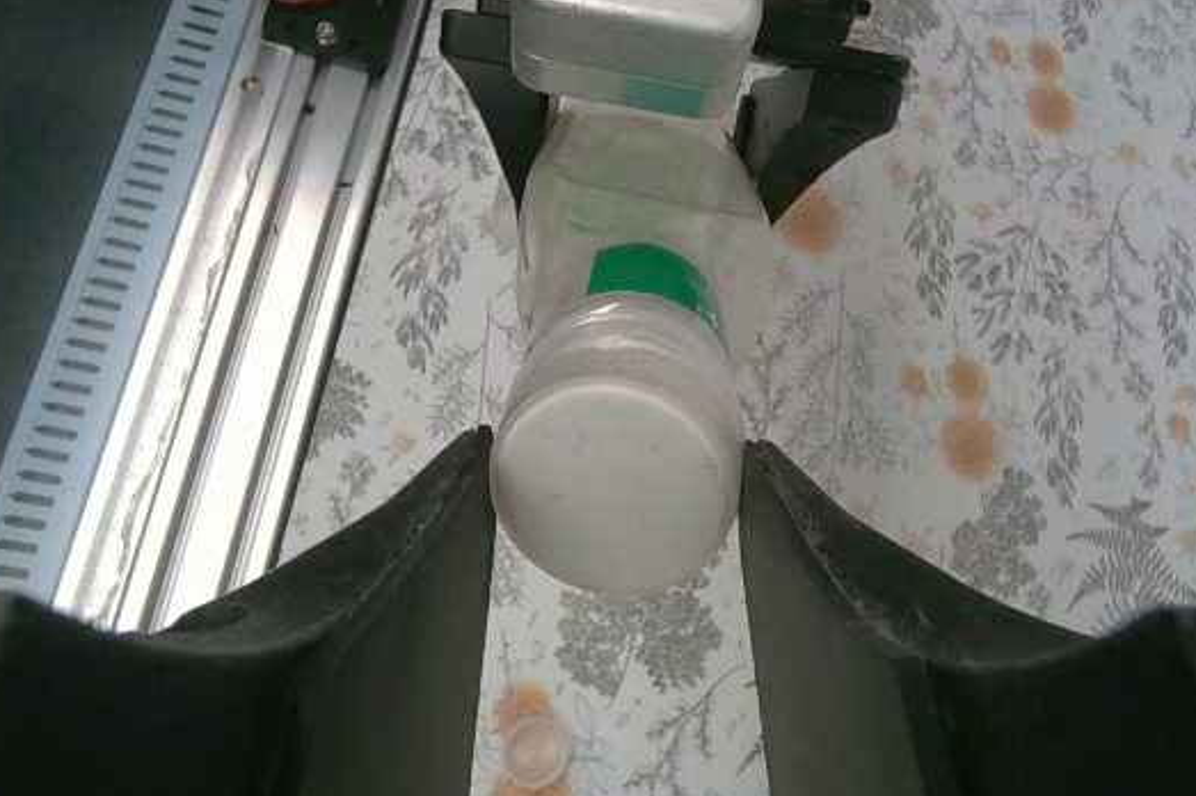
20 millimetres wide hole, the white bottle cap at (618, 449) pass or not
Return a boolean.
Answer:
False
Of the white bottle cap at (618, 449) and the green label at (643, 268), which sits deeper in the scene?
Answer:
The green label.
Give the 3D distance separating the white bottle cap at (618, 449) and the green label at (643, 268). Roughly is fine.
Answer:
49 millimetres.
